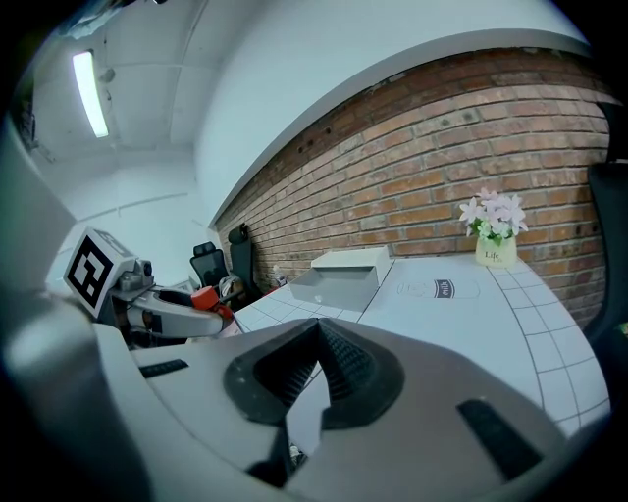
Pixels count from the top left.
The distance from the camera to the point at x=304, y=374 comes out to 8 cm.
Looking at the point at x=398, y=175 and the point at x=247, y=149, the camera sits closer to the point at x=398, y=175.
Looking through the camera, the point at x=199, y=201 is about 232 cm away.
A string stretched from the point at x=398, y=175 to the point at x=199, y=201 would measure 318 cm.
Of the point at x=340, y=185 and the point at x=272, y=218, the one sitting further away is the point at x=272, y=218.
